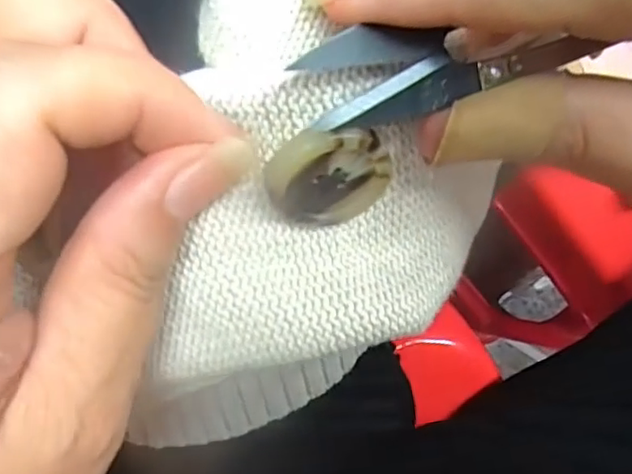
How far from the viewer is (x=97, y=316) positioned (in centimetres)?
10.7

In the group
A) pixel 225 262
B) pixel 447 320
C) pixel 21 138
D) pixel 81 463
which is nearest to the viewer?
pixel 21 138

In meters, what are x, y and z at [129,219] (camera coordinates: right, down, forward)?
(-0.033, -0.003, 0.108)

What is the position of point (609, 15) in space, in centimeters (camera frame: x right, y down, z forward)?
(4.7, -3.5, 9.8)

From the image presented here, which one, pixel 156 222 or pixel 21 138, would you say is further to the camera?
pixel 156 222

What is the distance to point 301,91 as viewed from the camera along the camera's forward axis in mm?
122

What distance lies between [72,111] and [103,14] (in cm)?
2.7

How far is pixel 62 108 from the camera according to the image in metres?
0.09

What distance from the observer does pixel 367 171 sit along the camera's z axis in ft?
0.42

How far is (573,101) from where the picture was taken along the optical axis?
11.5 centimetres

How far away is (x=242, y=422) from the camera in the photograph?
0.21m

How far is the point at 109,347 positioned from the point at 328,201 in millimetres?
53

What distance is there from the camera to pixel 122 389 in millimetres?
113

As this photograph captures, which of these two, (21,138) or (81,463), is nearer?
(21,138)

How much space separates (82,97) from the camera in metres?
0.09

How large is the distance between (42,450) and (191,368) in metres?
0.04

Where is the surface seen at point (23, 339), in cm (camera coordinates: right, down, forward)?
(-4.9, 1.7, 10.3)

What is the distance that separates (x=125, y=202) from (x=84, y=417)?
0.125ft

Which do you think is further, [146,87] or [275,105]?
[275,105]

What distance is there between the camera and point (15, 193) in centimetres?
8.8

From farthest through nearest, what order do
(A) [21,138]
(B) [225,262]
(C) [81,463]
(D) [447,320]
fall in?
(D) [447,320] → (B) [225,262] → (C) [81,463] → (A) [21,138]

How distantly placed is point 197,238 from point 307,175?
26 mm

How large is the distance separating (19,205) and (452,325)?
0.45m
